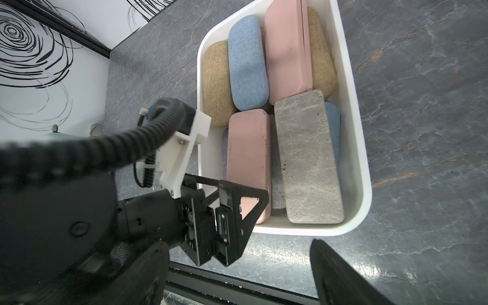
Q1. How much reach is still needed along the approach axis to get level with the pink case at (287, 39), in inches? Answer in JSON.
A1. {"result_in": 9.3}

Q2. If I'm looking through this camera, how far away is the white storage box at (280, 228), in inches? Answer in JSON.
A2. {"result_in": 9.1}

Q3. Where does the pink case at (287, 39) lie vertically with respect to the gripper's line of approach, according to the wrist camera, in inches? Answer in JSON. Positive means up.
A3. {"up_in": 4.5}

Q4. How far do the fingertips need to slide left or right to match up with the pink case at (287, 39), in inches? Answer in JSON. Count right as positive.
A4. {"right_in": 2.7}

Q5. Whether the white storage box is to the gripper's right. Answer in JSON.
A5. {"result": true}

